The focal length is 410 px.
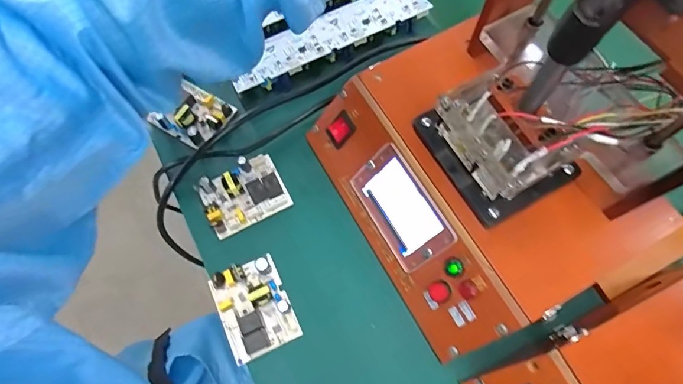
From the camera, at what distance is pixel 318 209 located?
49.4cm

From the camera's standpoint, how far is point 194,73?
27.9cm

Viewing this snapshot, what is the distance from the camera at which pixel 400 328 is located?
0.52 m

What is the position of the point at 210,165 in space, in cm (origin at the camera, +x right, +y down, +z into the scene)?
(-13.5, -2.8, 42.1)

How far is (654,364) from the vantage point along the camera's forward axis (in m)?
0.30

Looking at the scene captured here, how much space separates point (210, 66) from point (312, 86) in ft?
0.57

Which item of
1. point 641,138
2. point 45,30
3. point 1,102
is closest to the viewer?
point 1,102

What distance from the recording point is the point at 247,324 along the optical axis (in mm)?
358

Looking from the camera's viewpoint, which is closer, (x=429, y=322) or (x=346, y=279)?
(x=429, y=322)

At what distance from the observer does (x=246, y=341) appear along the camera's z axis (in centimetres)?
35.4

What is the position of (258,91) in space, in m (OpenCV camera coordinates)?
(-0.093, -0.113, 0.460)

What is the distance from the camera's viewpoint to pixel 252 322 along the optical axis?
0.36 meters

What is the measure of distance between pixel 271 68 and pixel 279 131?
0.07 metres

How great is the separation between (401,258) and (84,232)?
0.26 meters

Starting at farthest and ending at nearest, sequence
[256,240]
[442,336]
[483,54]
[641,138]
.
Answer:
[256,240], [483,54], [442,336], [641,138]

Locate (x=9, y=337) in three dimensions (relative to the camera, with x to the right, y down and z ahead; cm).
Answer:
(-16.0, 7.0, 19.8)

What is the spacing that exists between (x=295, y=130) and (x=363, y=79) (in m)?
0.10

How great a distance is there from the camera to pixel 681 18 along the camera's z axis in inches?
8.32

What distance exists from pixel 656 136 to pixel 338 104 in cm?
24.8

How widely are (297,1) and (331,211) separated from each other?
12.48 inches

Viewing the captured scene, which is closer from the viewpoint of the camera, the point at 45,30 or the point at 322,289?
the point at 45,30

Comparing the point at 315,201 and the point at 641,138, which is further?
the point at 315,201

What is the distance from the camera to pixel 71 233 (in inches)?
12.28
